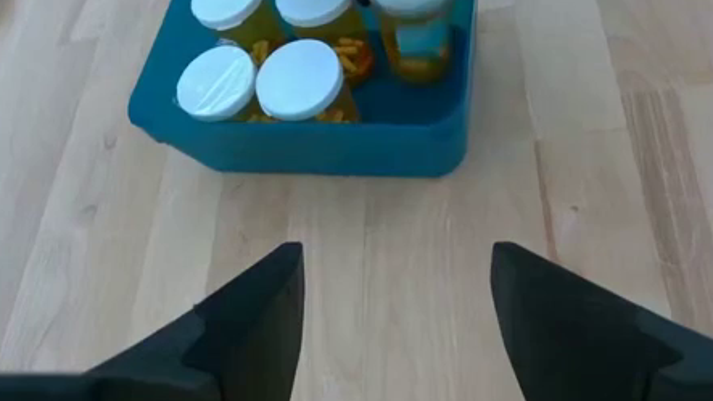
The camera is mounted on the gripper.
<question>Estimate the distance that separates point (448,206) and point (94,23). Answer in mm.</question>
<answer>Approximately 352 millimeters.</answer>
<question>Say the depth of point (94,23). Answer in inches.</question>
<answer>Depth: 17.2 inches.</answer>
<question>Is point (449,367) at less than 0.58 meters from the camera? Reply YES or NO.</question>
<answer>YES</answer>
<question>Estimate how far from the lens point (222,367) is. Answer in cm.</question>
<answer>Around 6.1 centimeters.</answer>
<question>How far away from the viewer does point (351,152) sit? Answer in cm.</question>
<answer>Estimated at 26.3 centimeters.</answer>
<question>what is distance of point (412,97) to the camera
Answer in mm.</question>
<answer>Roughly 312 millimeters from the viewpoint.</answer>
